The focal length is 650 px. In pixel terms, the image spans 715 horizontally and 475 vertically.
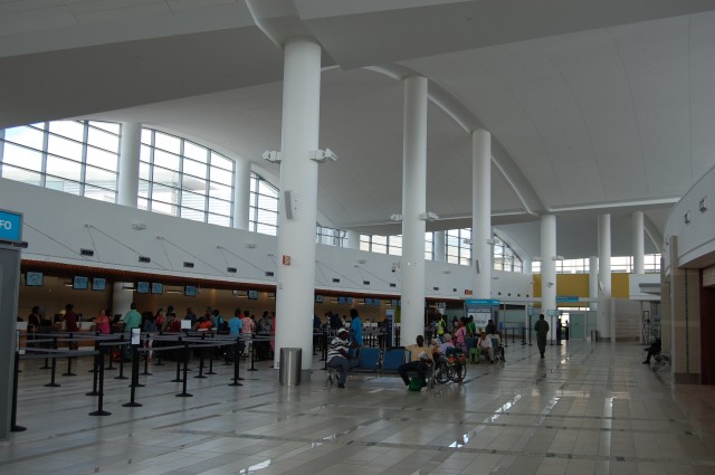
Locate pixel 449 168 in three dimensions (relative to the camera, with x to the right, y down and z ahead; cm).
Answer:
(475, -357, 3366)

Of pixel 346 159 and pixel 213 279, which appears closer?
pixel 213 279

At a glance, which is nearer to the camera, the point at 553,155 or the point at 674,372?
the point at 674,372

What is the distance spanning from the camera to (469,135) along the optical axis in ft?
96.9

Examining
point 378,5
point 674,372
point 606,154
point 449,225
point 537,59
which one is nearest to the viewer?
point 378,5

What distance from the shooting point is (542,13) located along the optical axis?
13.1 metres

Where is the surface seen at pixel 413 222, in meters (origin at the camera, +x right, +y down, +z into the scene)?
(1.82, -0.47, 21.11)

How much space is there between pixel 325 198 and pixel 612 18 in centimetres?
2651

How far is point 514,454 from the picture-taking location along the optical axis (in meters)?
6.96

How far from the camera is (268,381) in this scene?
13633 mm

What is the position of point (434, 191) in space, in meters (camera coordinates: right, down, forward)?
(4.27, -2.56, 36.50)

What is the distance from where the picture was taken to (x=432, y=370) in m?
12.9

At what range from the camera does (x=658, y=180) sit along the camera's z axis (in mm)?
32281

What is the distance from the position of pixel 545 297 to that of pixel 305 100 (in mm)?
26680

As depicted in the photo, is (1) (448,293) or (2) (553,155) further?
(1) (448,293)

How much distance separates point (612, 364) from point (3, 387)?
1832 centimetres

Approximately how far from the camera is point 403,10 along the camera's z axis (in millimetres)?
12766

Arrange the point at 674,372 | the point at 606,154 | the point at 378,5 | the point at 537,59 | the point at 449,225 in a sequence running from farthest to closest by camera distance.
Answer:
the point at 449,225, the point at 606,154, the point at 537,59, the point at 674,372, the point at 378,5

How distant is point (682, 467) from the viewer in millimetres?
6477

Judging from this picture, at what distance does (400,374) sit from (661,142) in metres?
20.9

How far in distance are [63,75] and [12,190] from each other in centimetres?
387

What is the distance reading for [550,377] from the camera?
52.3 feet

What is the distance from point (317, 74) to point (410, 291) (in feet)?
28.5
